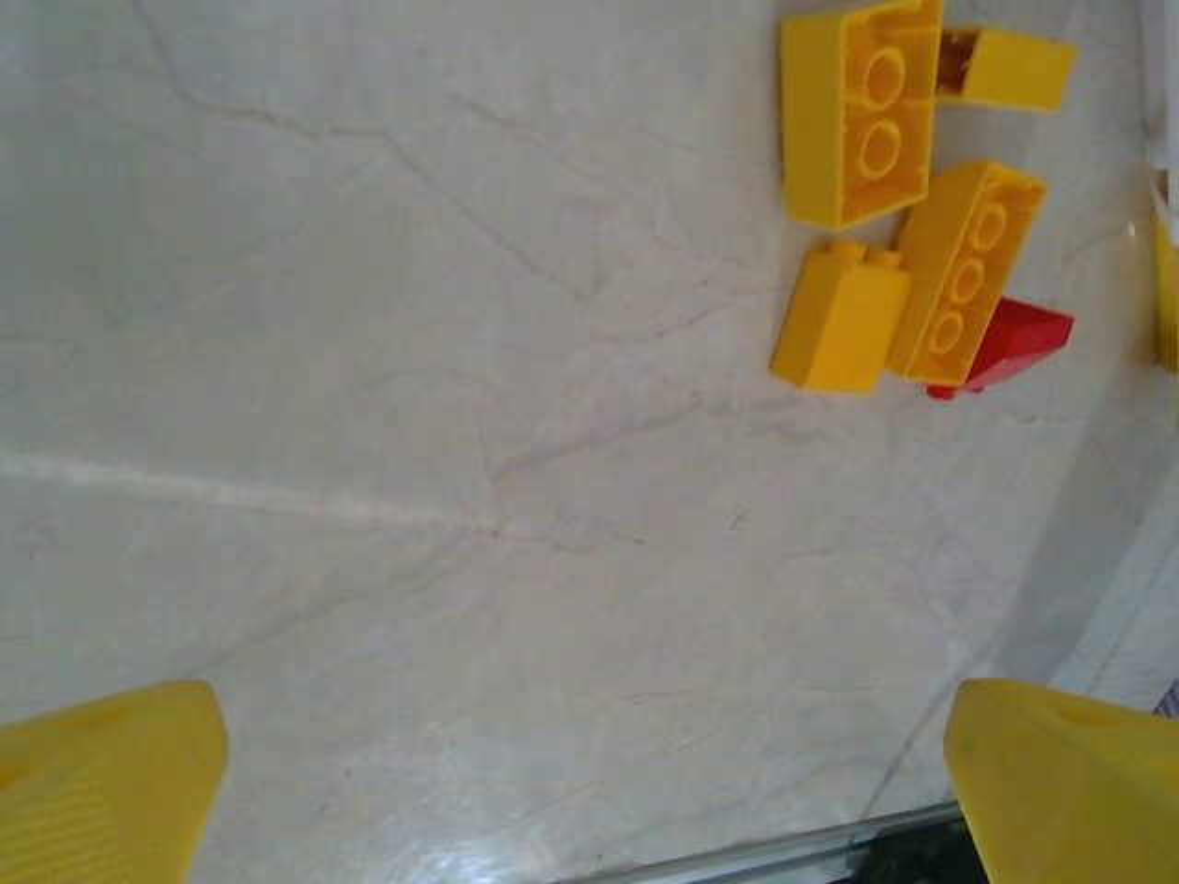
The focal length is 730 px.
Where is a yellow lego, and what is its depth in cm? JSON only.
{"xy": [853, 286], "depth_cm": 20.1}
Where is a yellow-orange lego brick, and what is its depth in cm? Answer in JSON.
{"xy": [964, 238], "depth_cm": 21.0}
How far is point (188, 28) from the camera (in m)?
0.122
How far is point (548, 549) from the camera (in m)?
0.209
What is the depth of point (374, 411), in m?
0.167
